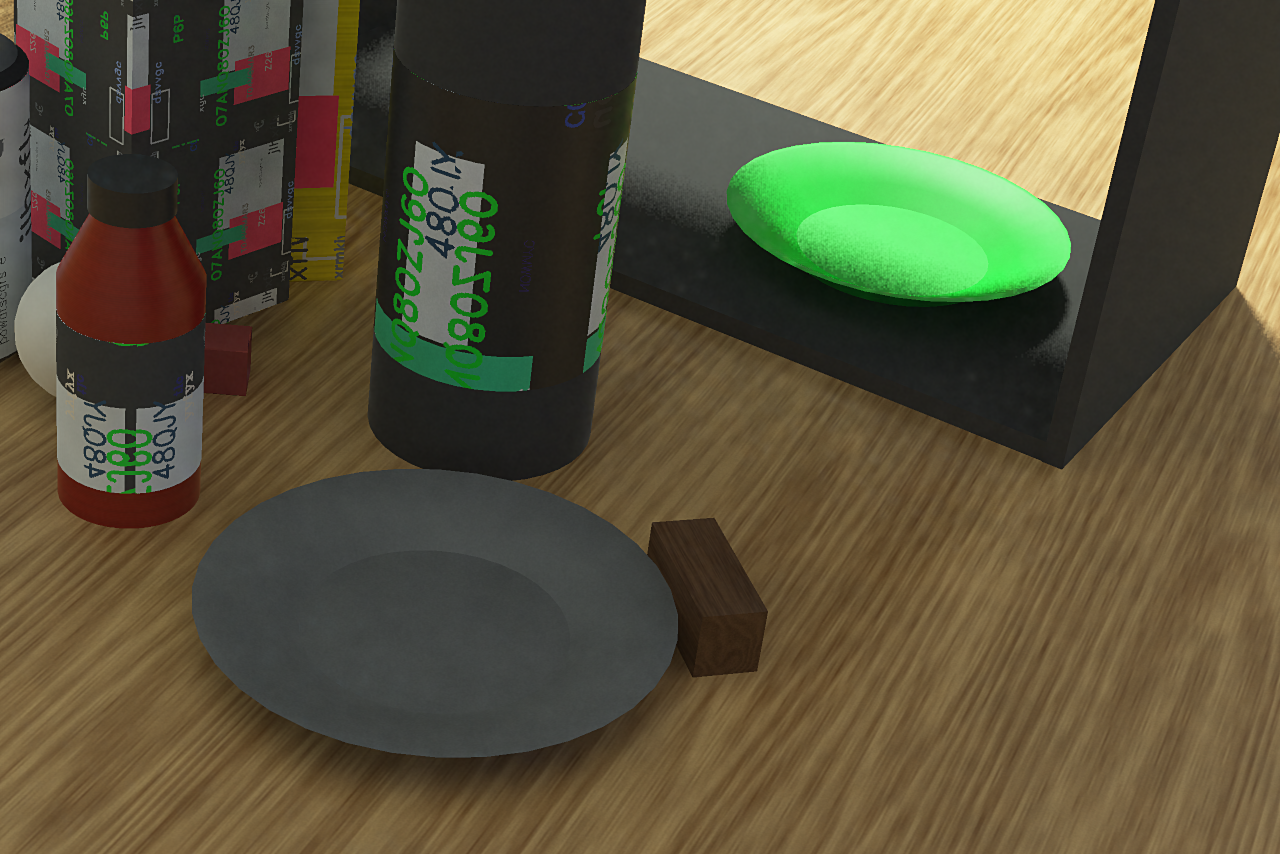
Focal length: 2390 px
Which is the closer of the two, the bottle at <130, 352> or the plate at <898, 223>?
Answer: The bottle.
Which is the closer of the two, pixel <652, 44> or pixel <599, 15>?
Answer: Pixel <599, 15>.
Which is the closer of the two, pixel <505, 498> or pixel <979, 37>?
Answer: Pixel <505, 498>.
